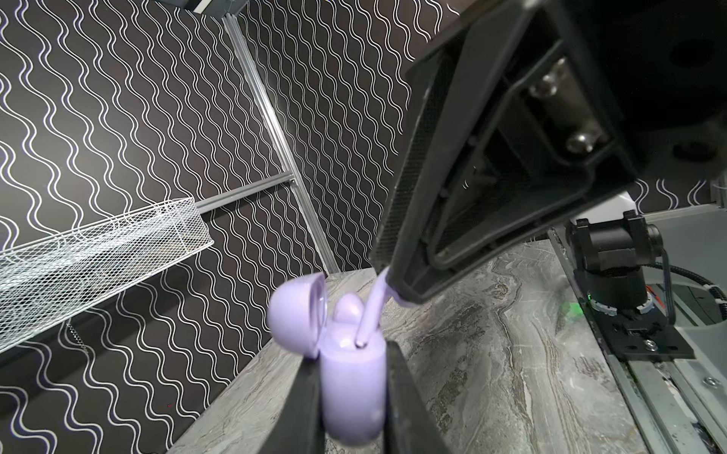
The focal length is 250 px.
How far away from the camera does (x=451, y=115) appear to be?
73 millimetres

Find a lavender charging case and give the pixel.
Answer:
[353,388]

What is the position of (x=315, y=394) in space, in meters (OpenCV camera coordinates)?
(-0.011, 0.044, 0.066)

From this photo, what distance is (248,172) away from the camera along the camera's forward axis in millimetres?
848

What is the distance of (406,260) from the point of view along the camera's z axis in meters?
0.079

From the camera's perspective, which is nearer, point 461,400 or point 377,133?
point 461,400

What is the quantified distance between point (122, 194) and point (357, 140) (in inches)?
24.06

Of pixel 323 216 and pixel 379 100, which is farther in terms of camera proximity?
pixel 323 216

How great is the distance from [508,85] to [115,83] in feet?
2.800

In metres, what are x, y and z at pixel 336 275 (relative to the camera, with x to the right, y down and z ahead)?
(-0.078, 0.223, 0.962)

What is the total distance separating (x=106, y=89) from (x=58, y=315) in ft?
1.598

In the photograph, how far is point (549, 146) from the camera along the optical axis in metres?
0.078

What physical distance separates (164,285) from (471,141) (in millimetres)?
725

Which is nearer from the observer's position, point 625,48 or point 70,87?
point 625,48

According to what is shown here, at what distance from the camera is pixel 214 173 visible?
0.749 m

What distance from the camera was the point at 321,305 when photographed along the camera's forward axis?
89 mm

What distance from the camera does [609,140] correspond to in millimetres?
71

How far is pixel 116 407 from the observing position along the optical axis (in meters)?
0.478
